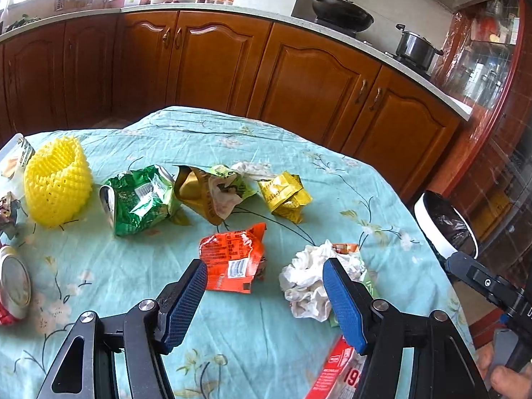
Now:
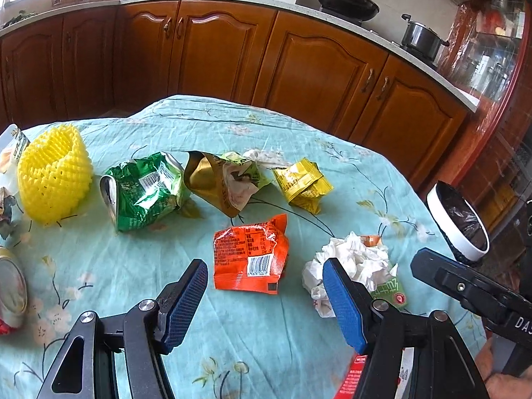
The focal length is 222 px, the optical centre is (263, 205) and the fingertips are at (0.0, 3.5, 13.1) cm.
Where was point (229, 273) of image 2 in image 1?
[213, 275]
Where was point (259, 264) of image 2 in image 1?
[237, 267]
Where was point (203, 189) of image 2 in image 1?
[190, 200]
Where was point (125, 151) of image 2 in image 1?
[122, 162]
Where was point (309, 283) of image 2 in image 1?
[283, 285]
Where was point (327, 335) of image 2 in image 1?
[302, 335]
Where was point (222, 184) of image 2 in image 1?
[207, 195]
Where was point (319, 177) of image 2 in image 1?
[299, 189]
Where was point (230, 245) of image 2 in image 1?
[213, 250]
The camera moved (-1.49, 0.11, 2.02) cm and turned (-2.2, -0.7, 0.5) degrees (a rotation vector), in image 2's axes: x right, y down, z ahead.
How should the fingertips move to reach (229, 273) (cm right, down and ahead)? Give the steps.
Same point in image 1: (213, 275)
Lens distortion: too large to triangulate
Depth ≈ 16.3 cm
Right of the camera ≈ -2.5 cm
Down from the camera ≈ 5.2 cm
From the fingertips = (right, down, depth) - fingertips = (-2.5, 5.2, 16.3) - (0.0, 3.5, 13.1) = (-2.5, 1.7, 3.2) cm
Between the fingers? no
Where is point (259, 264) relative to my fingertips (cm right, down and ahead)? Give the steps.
Same point in image 1: (237, 267)
Lens distortion: small
Corrected for the turn = (237, 267) rotated by (2.2, 0.7, -0.5) degrees = (240, 258)
Disparity in x = 240 - 259 = -19 px
Pixels from centre = 240 - 263 = -23 px
Depth = (focal length * move right - pixels from centre * move ahead) / disparity = (222 * (-1.49) - (-23) * 2.02) / (-19) = (-330.78 - (-46.46)) / (-19) = -284.32 / (-19) = 15.0 cm
Right of the camera = (x - centre x) * depth / focal length = (259 - 263) * 15.0 / 222 = -0.3 cm
Down from the camera = (y - centre y) * depth / focal length = (264 - 205) * 15.0 / 222 = 4.0 cm
From the fingertips = (right, down, depth) - fingertips = (-0.3, 4.0, 15.0) - (0.0, 3.5, 13.1) = (-0.3, 0.5, 1.9) cm
Between the fingers? no
